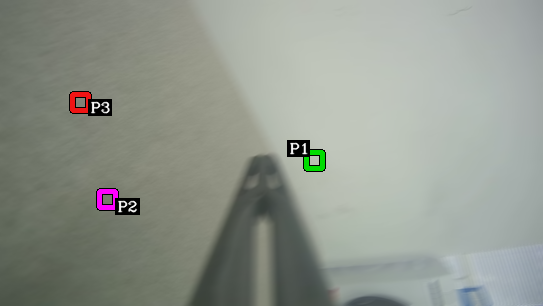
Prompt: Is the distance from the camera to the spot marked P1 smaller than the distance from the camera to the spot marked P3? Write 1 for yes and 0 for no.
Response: 0

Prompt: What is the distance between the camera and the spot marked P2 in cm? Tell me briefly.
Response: 14.0 centimetres or so.

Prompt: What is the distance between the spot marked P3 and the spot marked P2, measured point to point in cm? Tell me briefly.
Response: Roughly 6.9 centimetres in a straight line.

